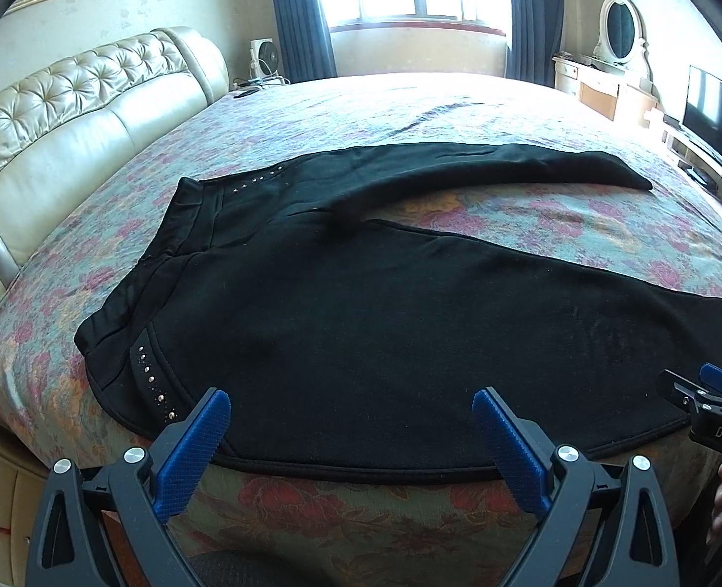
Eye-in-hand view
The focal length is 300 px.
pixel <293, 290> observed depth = 24 cm.
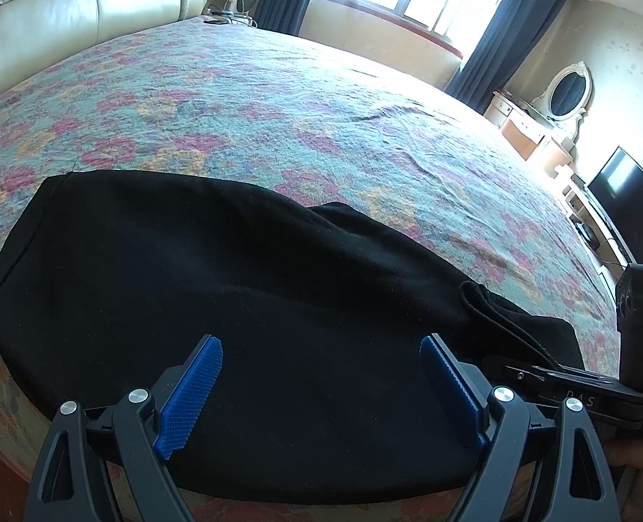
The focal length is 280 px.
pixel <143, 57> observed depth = 47 cm.
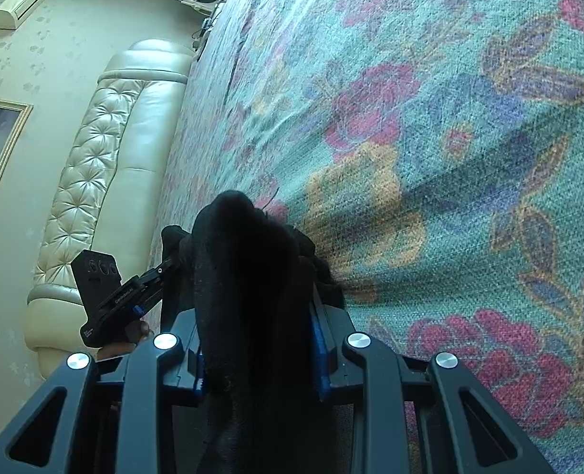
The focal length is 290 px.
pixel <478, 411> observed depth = 5 cm.
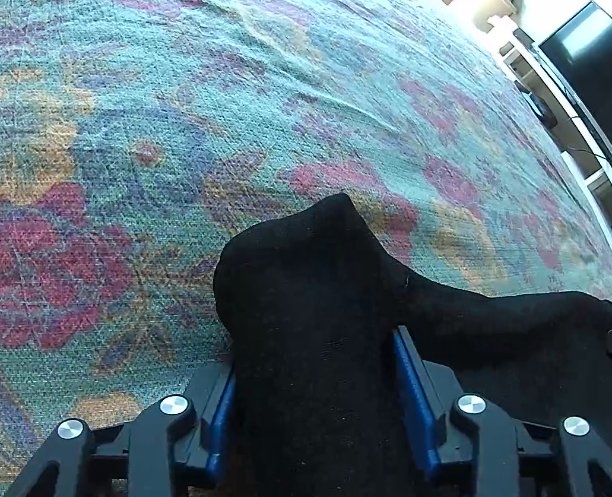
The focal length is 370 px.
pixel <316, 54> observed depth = 23 cm.
